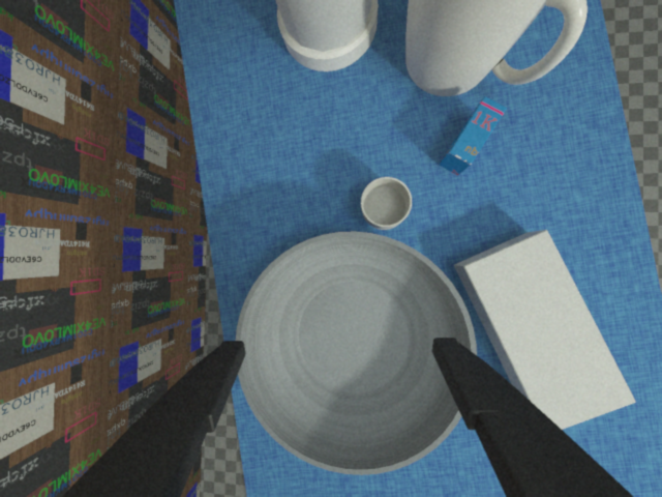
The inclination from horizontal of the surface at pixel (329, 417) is 36°.
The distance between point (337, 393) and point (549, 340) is 17.5 centimetres.
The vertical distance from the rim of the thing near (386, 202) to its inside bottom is 2.5 centimetres.
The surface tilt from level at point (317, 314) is 0°.
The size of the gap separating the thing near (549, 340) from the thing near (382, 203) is 5.9 centimetres.
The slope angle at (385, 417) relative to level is 36°.
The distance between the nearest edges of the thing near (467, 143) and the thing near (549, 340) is 7.0 centimetres.
